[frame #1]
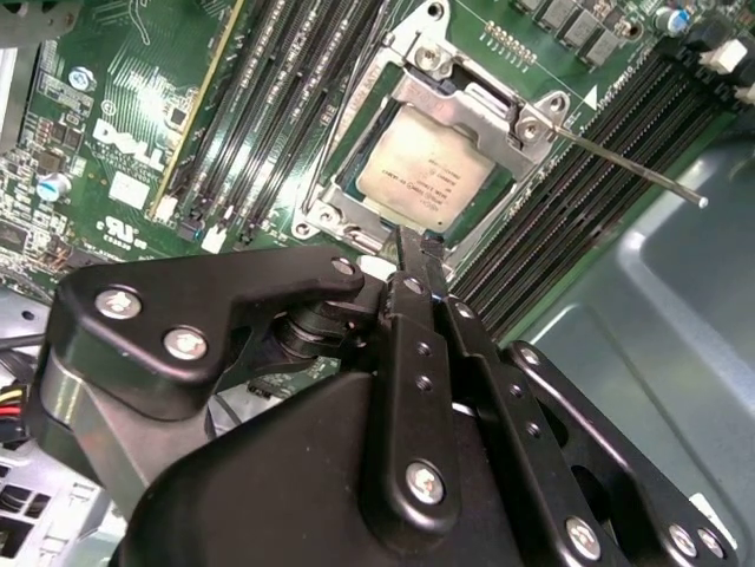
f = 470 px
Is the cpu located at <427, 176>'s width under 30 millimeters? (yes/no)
no
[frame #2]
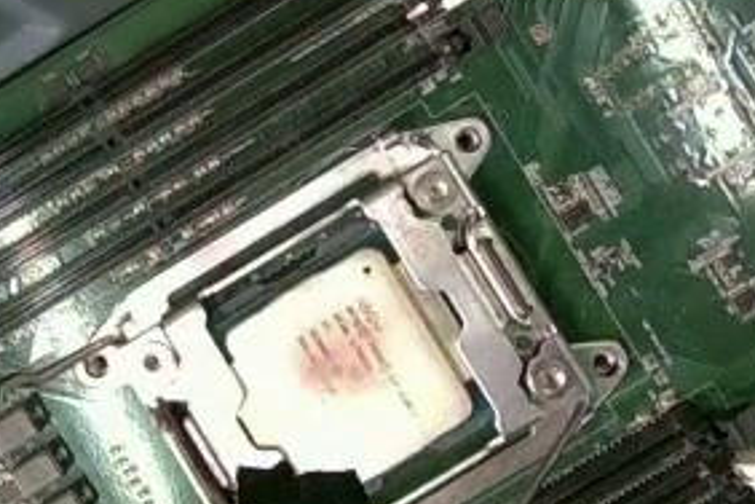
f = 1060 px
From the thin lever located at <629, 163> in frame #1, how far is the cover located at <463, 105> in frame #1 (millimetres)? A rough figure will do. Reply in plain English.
Around 59 millimeters, point to point.
